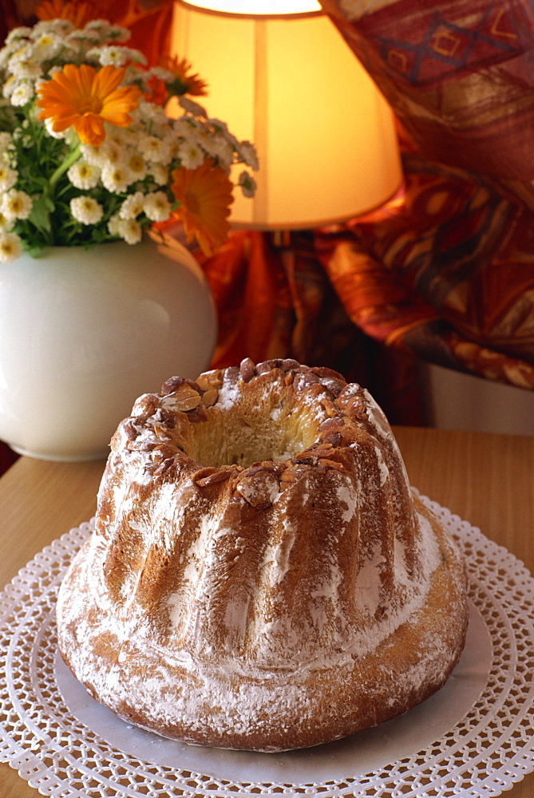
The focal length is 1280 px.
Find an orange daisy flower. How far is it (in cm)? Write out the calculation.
Location: (87, 100)
Endpoints: (37, 100), (138, 101)
Size in the image = √((138 − 37)² + (101 − 100)²) = 101 px
True size ≈ 6.5 cm
Distance from the camera = focal length × true size ÷ size in the image = 1280 × 6.5 ÷ 101 = 82.4 cm
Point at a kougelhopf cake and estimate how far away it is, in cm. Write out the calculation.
Location: (262, 567)
Endpoints: (102, 487), (456, 660)
Size in the image = √((456 − 102)² + (660 − 487)²) = 394 px
True size ≈ 21.9 cm
Distance from the camera = focal length × true size ÷ size in the image = 1280 × 21.9 ÷ 394 = 71.1 cm
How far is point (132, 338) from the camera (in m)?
0.914
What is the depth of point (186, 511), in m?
0.696
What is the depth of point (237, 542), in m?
0.690
